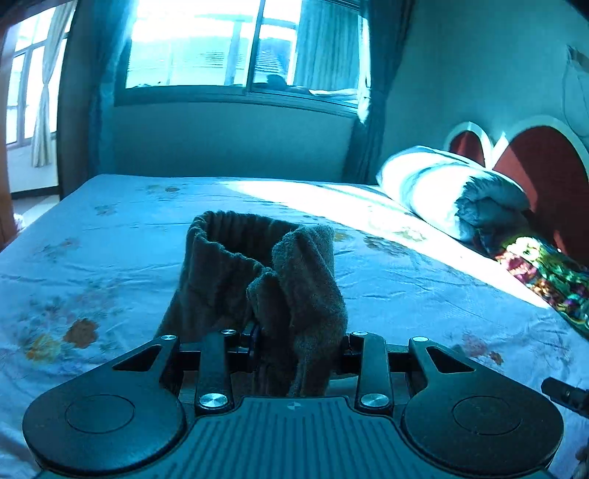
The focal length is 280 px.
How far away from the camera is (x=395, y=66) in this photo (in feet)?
4.80

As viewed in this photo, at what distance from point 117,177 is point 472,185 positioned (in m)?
1.43

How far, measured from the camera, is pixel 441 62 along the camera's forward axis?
1.35 metres

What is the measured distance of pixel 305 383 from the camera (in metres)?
0.11

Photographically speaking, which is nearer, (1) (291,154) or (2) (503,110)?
(2) (503,110)

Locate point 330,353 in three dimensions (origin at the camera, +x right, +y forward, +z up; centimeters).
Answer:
(1.5, 11.0, -4.1)

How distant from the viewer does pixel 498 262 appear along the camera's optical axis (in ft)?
2.39

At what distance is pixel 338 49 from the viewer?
1.59m

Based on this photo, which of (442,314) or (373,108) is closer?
(442,314)

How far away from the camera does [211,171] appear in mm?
1543

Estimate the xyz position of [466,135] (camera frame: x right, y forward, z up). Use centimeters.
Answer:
(99.5, 125.1, 69.4)

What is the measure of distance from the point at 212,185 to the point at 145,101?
884 mm

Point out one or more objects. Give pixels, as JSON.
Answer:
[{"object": "multicoloured blanket", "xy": [545, 273]}, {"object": "grey-green pants", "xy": [265, 280]}, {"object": "red headboard", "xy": [538, 166]}]

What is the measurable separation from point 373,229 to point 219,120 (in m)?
1.19

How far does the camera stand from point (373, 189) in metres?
1.32

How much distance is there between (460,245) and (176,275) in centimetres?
84.0

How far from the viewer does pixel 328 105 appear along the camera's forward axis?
1630 mm
